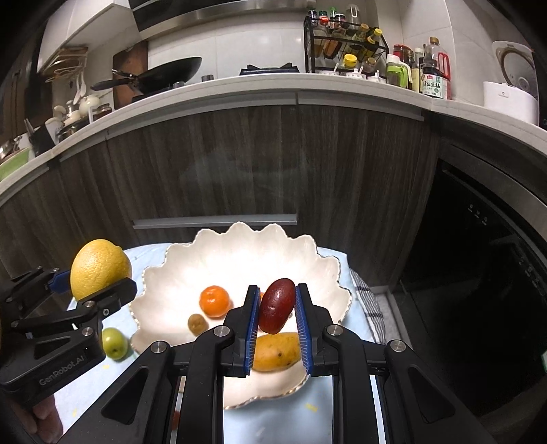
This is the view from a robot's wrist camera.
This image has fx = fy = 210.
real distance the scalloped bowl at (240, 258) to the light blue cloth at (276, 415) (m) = 0.252
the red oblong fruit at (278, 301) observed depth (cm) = 10.6
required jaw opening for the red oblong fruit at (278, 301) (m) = 0.017
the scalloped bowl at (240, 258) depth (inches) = 14.0
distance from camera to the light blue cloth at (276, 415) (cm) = 17.1
